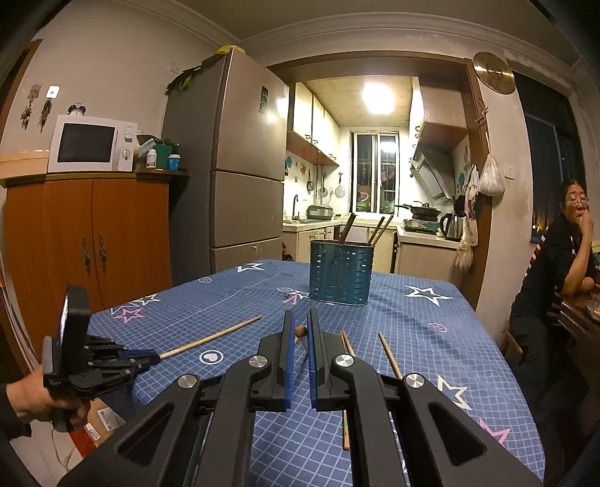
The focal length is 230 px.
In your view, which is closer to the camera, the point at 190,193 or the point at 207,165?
the point at 207,165

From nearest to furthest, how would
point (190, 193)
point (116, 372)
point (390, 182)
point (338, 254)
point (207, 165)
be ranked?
point (116, 372)
point (338, 254)
point (207, 165)
point (190, 193)
point (390, 182)

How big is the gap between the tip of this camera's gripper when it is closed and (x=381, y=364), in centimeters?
23.8

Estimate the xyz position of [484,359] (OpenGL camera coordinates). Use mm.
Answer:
(305, -170, -258)

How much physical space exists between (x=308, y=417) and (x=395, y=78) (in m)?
2.54

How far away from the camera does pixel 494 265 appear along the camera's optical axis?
40.36 inches

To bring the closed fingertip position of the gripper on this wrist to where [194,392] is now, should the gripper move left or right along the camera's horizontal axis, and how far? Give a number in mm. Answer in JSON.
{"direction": "left", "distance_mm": 35}

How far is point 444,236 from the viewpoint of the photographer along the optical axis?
59.28 inches

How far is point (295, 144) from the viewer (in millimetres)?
2308

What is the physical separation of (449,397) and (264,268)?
0.71 m

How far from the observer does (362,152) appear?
3.33 m

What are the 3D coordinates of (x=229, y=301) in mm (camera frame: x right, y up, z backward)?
(-159, -107, -511)

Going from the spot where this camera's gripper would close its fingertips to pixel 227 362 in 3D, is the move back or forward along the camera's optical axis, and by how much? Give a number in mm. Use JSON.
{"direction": "forward", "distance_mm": 163}

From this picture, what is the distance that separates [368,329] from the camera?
403 millimetres

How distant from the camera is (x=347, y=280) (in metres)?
0.51

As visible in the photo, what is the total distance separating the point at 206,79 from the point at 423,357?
1419 millimetres

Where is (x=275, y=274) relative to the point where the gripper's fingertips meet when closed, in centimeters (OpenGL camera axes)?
(-7.8, -2.5, -63.2)

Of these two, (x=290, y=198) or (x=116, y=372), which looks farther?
(x=290, y=198)

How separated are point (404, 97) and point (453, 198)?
129.6 cm

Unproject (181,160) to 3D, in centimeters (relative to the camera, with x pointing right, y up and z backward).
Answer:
(-62.3, 50.6, -104.3)

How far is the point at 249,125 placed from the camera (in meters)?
1.02

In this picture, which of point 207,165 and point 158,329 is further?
point 207,165

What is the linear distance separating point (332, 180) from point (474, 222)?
2612 mm

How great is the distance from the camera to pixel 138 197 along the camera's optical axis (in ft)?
2.67

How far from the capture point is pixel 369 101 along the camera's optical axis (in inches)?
88.98

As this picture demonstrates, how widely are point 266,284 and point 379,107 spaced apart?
2852mm

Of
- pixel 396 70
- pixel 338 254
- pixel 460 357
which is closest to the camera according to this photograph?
pixel 460 357
